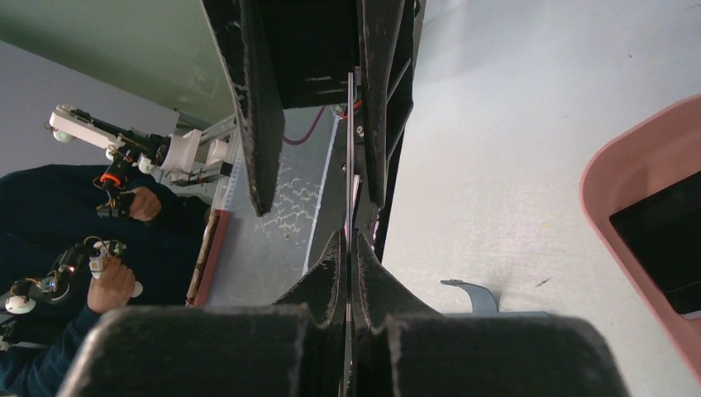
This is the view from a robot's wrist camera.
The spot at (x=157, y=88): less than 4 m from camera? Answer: yes
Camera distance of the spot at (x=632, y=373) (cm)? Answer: 21.0
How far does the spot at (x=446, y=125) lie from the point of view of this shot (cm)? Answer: 37.1
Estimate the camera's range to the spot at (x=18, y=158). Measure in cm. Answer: 149.3
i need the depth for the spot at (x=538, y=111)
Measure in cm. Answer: 29.9
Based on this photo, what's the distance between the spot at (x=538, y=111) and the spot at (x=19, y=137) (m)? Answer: 2.006
